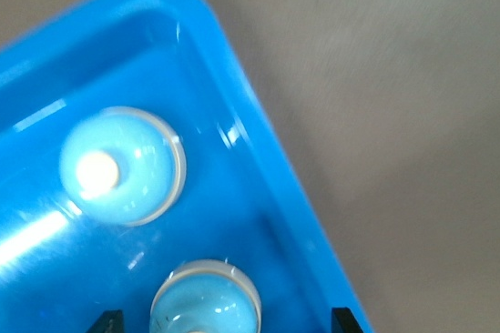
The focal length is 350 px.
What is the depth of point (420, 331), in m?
0.215
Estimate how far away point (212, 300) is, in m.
0.180
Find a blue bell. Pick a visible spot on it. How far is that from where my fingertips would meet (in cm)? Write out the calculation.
Where the fingertips would meet: at (227, 315), depth ≈ 16.4 cm
Blue bell: at (205, 325), depth ≈ 17.5 cm
Ahead = object depth - fingertip depth = 17.5 - 16.4 = 1.1 cm
Right of the fingertips ≈ -1.2 cm
Down from the fingertips ≈ 0.9 cm
Distance = √(ahead² + right² + down²) = √(1.1² + (-1.2)² + 0.9²) = 1.9 cm
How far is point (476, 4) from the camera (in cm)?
19.0
